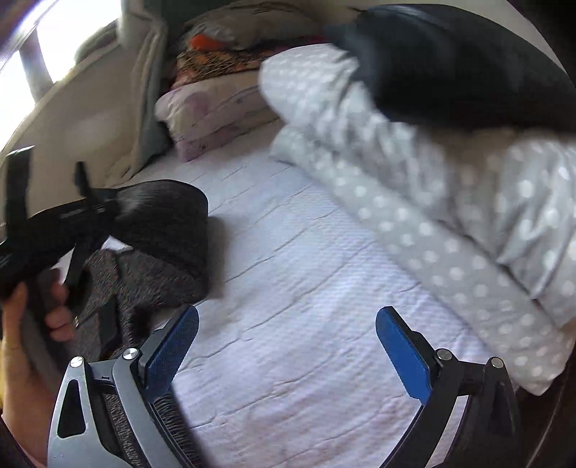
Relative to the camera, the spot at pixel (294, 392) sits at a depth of 0.174 meters.
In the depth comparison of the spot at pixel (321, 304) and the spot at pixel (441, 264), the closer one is the spot at pixel (441, 264).
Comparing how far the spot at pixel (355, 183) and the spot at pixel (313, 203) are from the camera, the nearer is the spot at pixel (355, 183).
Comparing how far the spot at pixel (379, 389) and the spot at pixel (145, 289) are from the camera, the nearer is the spot at pixel (379, 389).
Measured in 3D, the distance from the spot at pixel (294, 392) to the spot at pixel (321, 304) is 0.092 meters.
